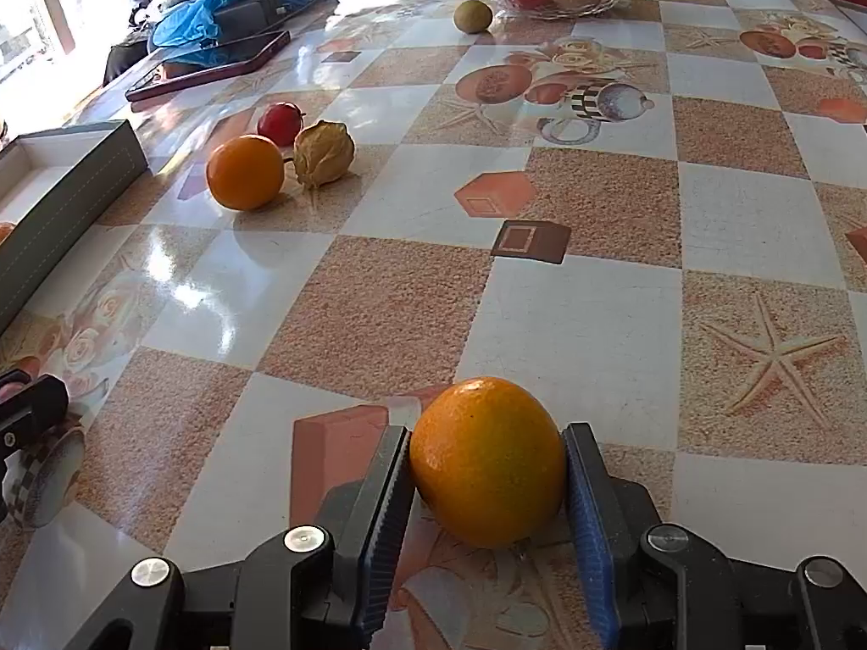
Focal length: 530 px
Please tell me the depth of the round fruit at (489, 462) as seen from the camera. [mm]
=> 102 mm.
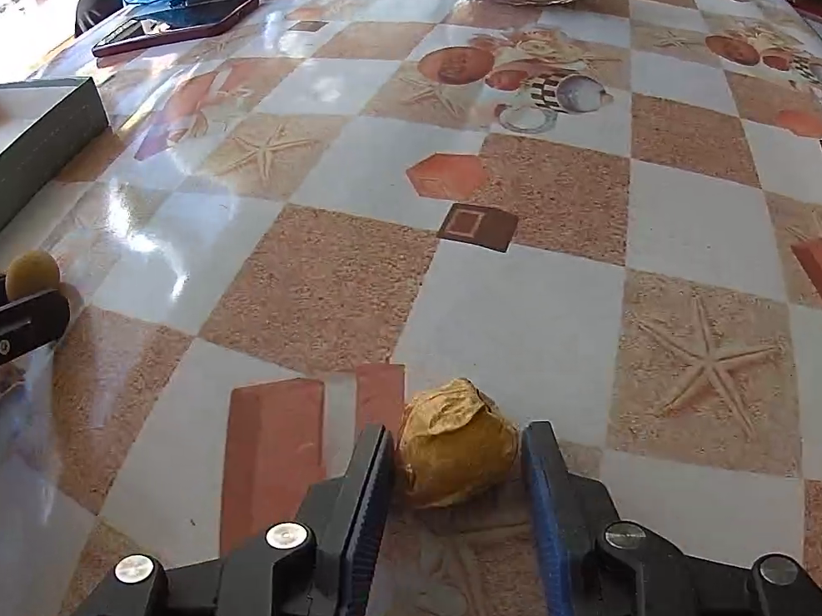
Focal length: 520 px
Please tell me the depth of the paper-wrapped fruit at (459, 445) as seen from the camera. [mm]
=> 101 mm.
